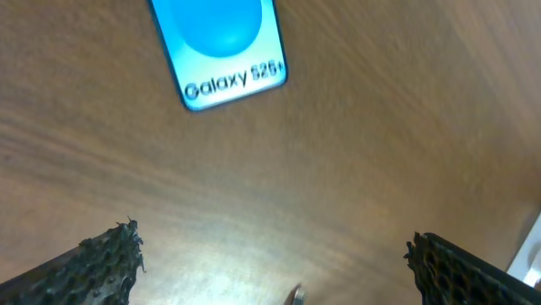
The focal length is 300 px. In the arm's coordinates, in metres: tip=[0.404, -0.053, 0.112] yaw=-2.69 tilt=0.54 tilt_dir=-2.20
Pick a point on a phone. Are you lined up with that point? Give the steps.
Phone: at (214, 12)
Spot straight below the gripper: (194, 156)
Error right in the picture: about 0.014 m
Error up in the picture: about 0.092 m
Picture right, in the arm's axes = (cos(yaw), sin(yaw)) = (cos(-2.69), sin(-2.69)) = (-0.900, -0.436)
Picture up, in the arm's axes = (-sin(yaw), cos(yaw)) = (0.436, -0.900)
Move = error right * picture right + error up * picture up = 0.014 * (-0.900, -0.436) + 0.092 * (0.436, -0.900) = (0.028, -0.089) m
Target = tip + move = (0.404, -0.053) + (0.028, -0.089) = (0.432, -0.142) m
Length of the move = sqrt(0.028^2 + (-0.089)^2) = 0.093 m
Lined up (within 0.02 m)? 0.093 >= 0.02, so no
